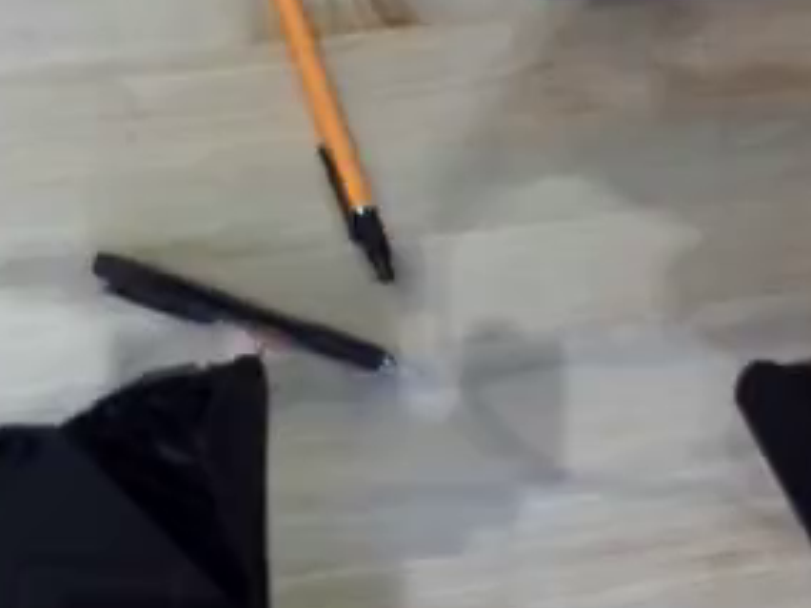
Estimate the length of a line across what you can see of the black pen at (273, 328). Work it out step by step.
Physical span: about 13.4 cm
Edge pixels: (91, 267), (392, 368)
Apparent span = sqrt((392 - 91)^2 + (368 - 267)^2) = 317 px
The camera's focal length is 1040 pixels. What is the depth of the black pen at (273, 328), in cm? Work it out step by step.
Depth = focal length * physical span / apparent span = 1040 * 13.4 / 317 = 44.0 cm
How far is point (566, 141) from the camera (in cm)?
45.6
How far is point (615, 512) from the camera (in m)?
0.456
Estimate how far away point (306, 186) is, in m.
0.447
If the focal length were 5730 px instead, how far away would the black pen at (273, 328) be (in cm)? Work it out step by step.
Depth = focal length * physical span / apparent span = 5730 * 13.4 / 317 = 242.2 cm
